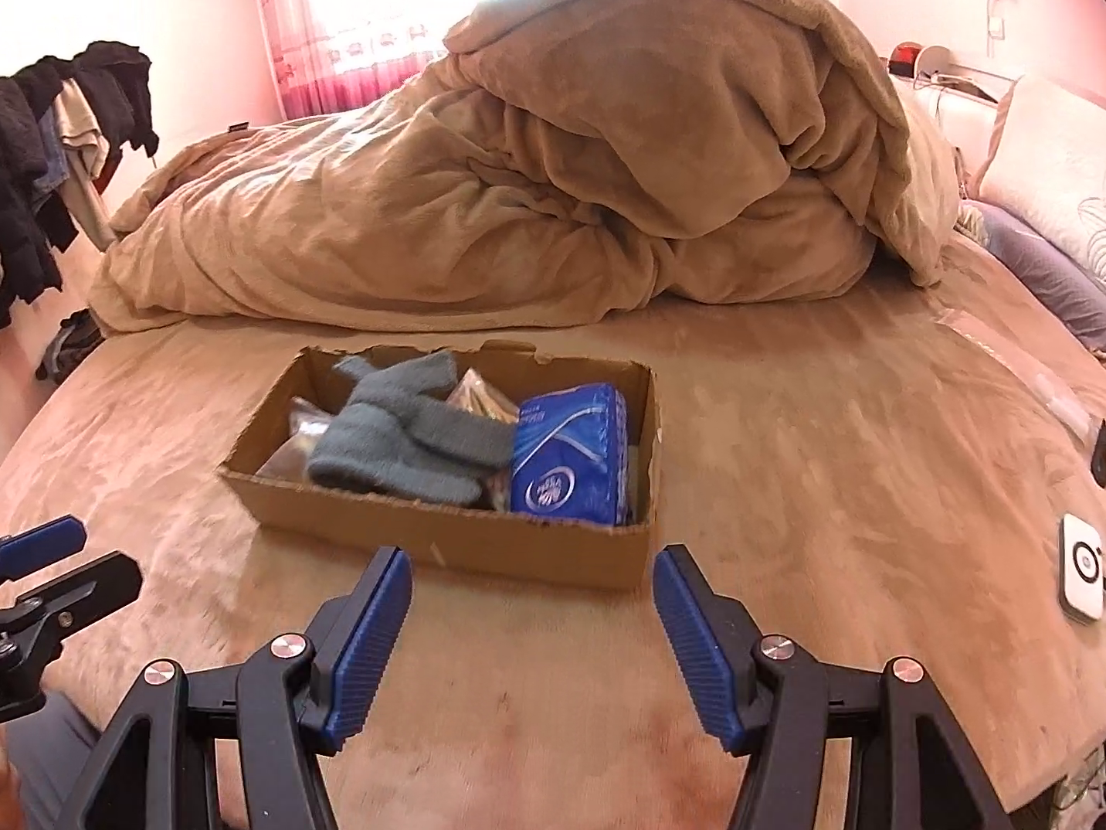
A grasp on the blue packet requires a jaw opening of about 58 millimetres.
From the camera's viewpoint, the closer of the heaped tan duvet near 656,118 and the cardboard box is the cardboard box.
